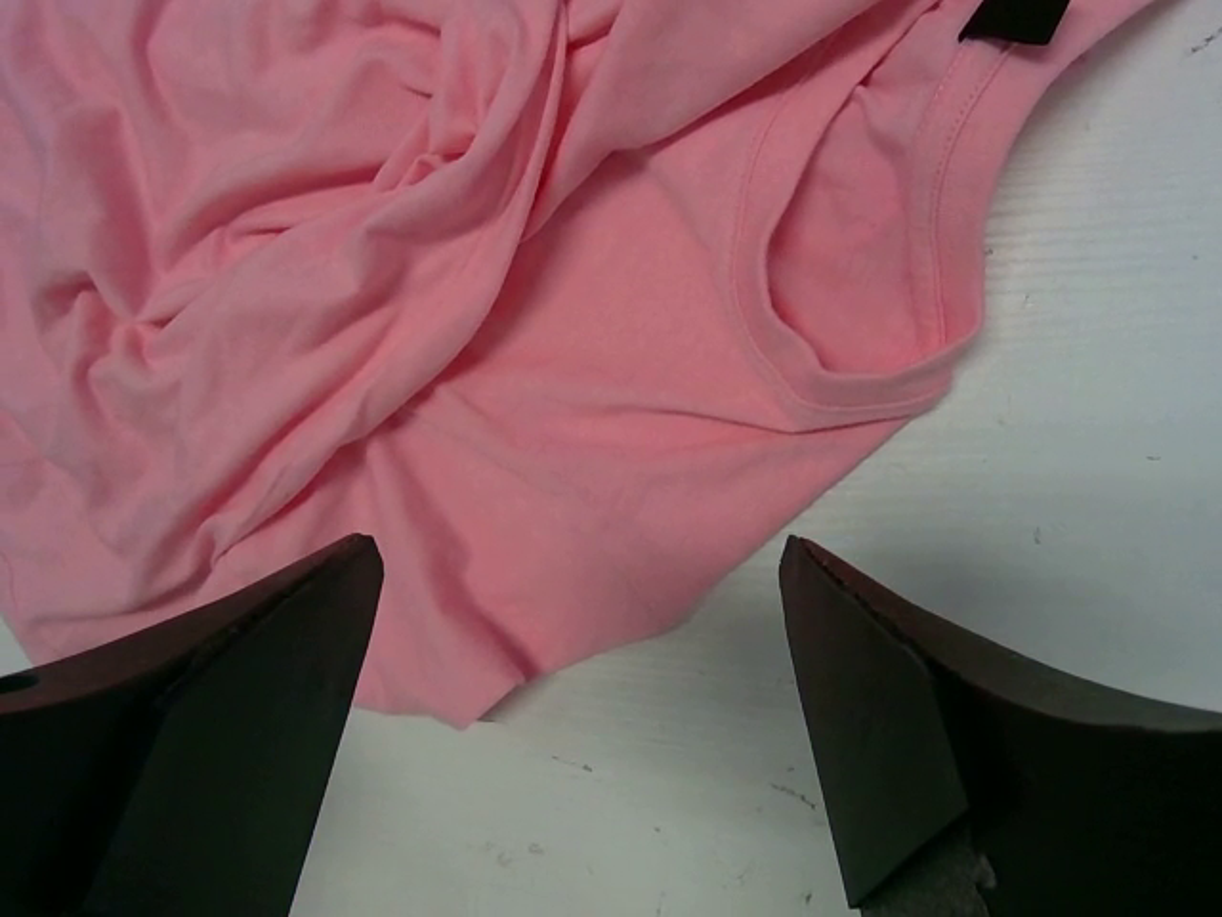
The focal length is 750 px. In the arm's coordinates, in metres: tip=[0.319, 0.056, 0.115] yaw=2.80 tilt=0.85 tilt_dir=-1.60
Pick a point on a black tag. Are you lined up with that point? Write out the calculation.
Black tag: at (1033, 27)
Going straight down, the gripper lands at: (695, 494)
Offset right in the image ≈ 0.087 m
Offset up in the image ≈ 0.118 m
Image right, in the arm's axes = (cos(yaw), sin(yaw)) = (cos(2.80), sin(2.80)) = (-0.942, 0.335)
Image up, in the arm's axes = (-sin(yaw), cos(yaw)) = (-0.335, -0.942)
Move = offset right × image right + offset up × image up = 0.087 × (-0.942, 0.335) + 0.118 × (-0.335, -0.942) = (-0.121, -0.082) m
Goal = tip + move = (0.319, 0.056) + (-0.121, -0.082) = (0.198, -0.026) m
Distance to move = √((-0.121)² + (-0.082)²) = 0.146 m
Lined up (within 0.02 m)? 0.146 ≥ 0.02, so no
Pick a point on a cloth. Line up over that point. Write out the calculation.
Cloth: at (541, 295)
Going straight down, the gripper lands at: (695, 494)
Offset right in the image ≈ -0.054 m
Offset up in the image ≈ 0.066 m
Image right, in the arm's axes = (cos(yaw), sin(yaw)) = (cos(2.80), sin(2.80)) = (-0.942, 0.335)
Image up, in the arm's axes = (-sin(yaw), cos(yaw)) = (-0.335, -0.942)
Move = offset right × image right + offset up × image up = -0.054 × (-0.942, 0.335) + 0.066 × (-0.335, -0.942) = (0.029, -0.080) m
Goal = tip + move = (0.319, 0.056) + (0.029, -0.080) = (0.348, -0.024) m
Distance to move = √(0.029² + (-0.080)²) = 0.085 m
Lined up already (within 0.02 m)? 0.085 ≥ 0.02, so no
